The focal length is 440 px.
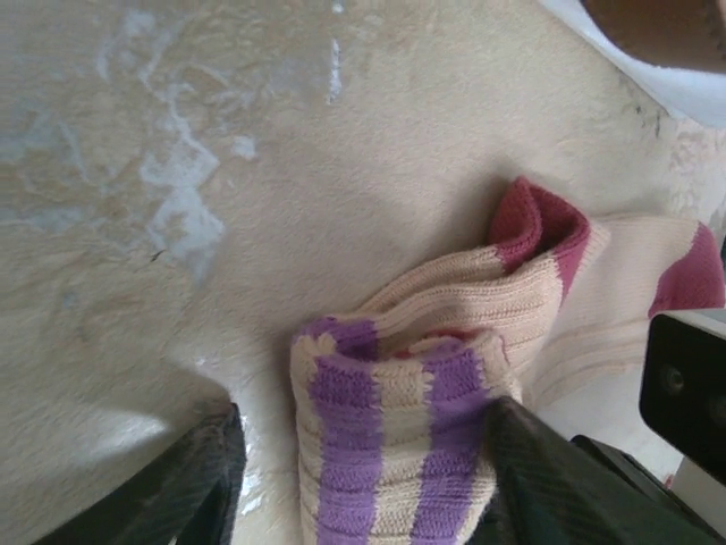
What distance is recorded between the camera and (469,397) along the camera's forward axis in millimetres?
87

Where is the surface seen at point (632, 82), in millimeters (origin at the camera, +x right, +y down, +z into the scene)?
(111, -76, 177)

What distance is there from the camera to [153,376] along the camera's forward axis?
8.4 cm

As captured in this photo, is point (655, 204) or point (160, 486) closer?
point (160, 486)

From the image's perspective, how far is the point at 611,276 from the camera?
0.651 ft

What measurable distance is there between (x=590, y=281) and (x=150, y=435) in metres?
0.177

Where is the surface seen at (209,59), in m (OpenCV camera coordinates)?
(-0.026, -0.037, 0.076)

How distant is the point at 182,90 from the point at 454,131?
72 mm

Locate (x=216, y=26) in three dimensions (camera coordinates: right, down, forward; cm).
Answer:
(-2.5, -4.2, 7.6)

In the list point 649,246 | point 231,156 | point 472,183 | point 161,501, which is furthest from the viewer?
point 649,246

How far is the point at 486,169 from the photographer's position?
131mm

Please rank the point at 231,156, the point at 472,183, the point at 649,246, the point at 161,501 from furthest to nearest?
the point at 649,246 → the point at 472,183 → the point at 231,156 → the point at 161,501

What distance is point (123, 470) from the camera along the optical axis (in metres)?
0.084

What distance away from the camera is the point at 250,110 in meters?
0.083

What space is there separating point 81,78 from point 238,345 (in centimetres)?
5.5

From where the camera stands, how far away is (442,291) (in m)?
0.110

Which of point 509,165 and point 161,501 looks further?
point 509,165

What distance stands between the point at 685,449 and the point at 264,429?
0.128 m

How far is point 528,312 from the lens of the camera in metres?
0.117

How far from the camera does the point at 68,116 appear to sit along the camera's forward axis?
0.066 meters

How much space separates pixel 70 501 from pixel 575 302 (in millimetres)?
182

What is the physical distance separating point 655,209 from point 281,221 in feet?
0.714
